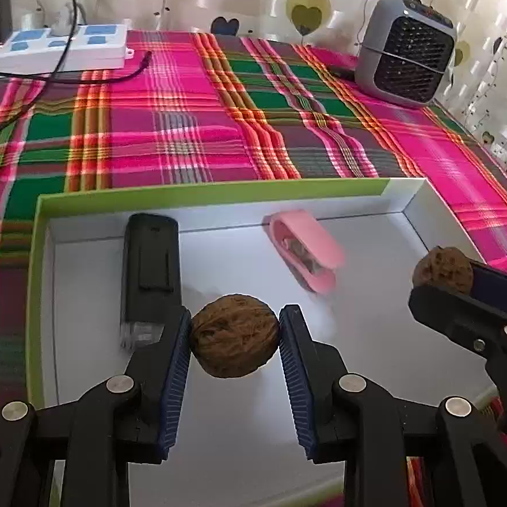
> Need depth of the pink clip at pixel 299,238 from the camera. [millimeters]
approximately 178 mm
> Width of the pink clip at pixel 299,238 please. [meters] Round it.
approximately 0.03 m
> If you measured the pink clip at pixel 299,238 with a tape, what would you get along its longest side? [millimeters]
approximately 48 mm
